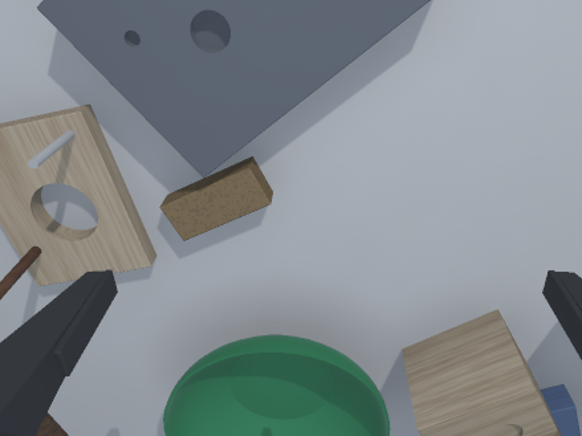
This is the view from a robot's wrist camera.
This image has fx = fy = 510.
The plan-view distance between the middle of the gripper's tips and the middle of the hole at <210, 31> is 5.6 centimeters.
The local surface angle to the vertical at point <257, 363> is 90°.
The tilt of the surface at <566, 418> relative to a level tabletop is 0°.
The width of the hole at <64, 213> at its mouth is 3.6 centimeters.
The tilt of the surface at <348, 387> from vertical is 55°.
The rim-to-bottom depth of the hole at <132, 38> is 0.4 centimeters.
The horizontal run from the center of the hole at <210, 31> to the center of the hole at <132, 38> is 3.4 centimeters.
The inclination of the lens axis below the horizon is 61°.
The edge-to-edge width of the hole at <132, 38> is 0.7 centimeters.
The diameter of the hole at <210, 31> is 1.7 centimeters.
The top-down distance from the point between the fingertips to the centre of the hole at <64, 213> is 15.7 centimeters.
